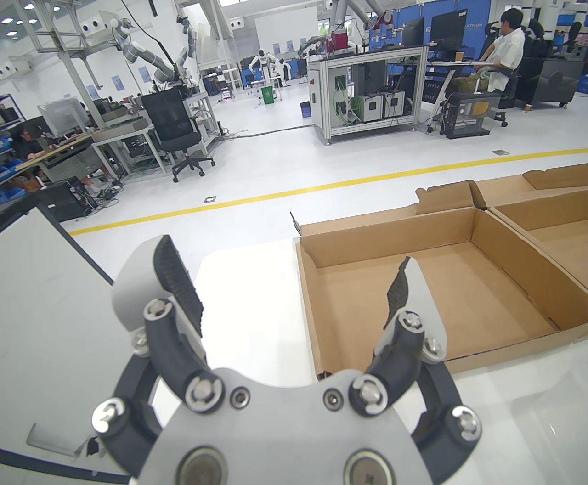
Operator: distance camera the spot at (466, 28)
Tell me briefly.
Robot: About 2.2 meters.
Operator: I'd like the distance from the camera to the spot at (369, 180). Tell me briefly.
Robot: Approximately 2.1 meters.
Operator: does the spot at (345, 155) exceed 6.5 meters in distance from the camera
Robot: nope
